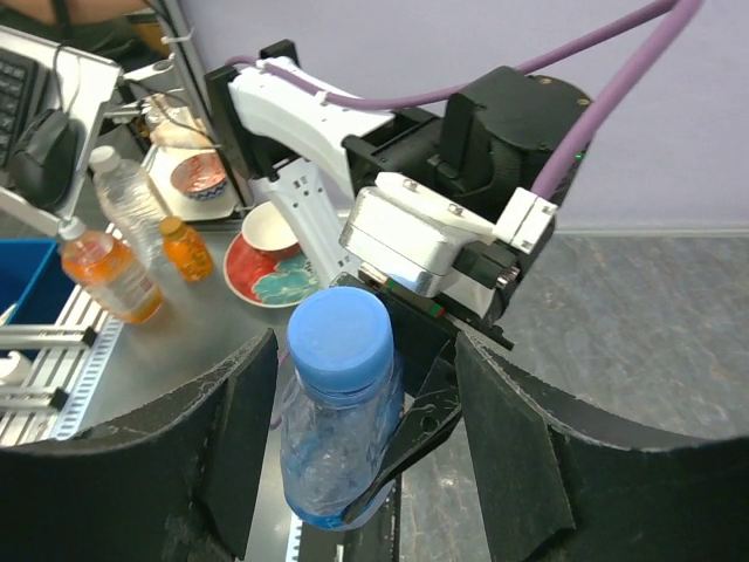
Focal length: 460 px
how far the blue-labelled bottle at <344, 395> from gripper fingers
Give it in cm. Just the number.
2.0
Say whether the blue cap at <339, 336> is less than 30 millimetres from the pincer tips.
Yes
